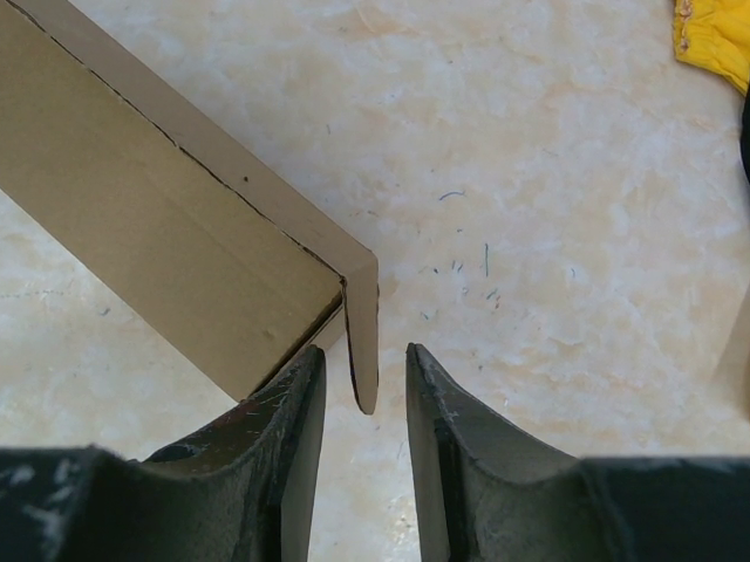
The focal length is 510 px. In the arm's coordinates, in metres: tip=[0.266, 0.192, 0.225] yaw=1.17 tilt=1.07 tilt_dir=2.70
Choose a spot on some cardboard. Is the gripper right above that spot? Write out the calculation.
Cardboard: pixel (231, 264)
Where the gripper would land: (347, 372)
Gap right in the picture ~ -0.046 m
Gap up in the picture ~ 0.032 m
Picture right, in the arm's axes = (cos(yaw), sin(yaw)) = (cos(1.17), sin(1.17)) = (0.390, 0.921)
Picture up, in the arm's axes = (-sin(yaw), cos(yaw)) = (-0.921, 0.390)
Move = gap right * picture right + gap up * picture up = -0.046 * (0.390, 0.921) + 0.032 * (-0.921, 0.390) = (-0.047, -0.030) m
New position = tip + move = (0.266, 0.192) + (-0.047, -0.030) = (0.219, 0.162) m
Distance to move = sqrt((-0.047)**2 + (-0.030)**2) = 0.056 m
Lined up (within 0.02 m)? 0.056 >= 0.02, so no
